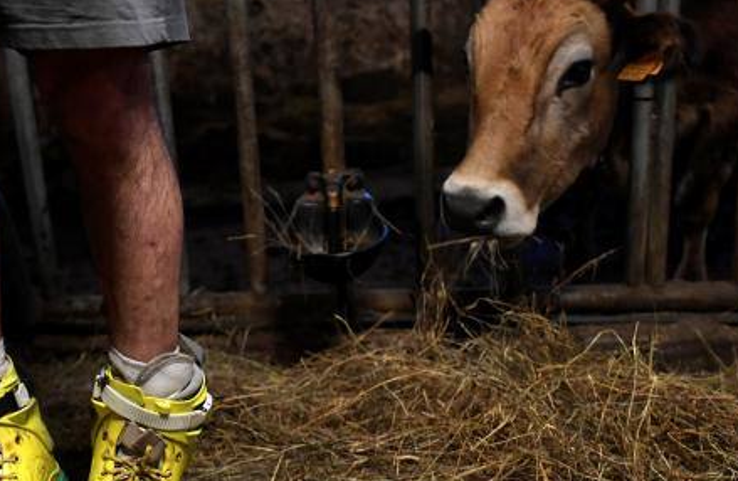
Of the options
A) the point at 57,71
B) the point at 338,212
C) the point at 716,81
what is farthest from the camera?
the point at 716,81

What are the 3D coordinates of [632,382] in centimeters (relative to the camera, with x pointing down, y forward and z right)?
(34, 239, 63)

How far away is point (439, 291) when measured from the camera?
279 centimetres

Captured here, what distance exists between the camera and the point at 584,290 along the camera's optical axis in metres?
2.90

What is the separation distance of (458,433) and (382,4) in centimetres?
301

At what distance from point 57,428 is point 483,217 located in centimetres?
123

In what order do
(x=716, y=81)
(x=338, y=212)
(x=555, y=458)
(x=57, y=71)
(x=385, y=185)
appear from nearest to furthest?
(x=57, y=71) → (x=555, y=458) → (x=338, y=212) → (x=716, y=81) → (x=385, y=185)

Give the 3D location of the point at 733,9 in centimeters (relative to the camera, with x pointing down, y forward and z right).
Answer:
(-70, 319, 112)

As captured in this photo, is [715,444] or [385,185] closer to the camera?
[715,444]

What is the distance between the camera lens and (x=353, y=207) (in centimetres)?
272

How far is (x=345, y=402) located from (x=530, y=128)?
0.86 m

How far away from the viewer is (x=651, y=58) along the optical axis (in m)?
2.67

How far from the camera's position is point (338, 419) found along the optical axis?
2.46m

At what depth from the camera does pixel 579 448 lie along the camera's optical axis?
223cm

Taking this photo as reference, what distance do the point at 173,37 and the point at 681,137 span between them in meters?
2.02

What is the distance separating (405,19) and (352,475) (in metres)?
3.12

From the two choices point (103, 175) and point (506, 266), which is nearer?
point (103, 175)

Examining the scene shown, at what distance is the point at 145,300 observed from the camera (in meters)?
1.82

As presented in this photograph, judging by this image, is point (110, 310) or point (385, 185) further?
point (385, 185)

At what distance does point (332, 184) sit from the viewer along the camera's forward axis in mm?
2708

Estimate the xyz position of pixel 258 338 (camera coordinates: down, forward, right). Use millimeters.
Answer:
(295, 2947, -333)

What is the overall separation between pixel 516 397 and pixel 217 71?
2994 millimetres

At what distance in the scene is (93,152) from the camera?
68.1 inches
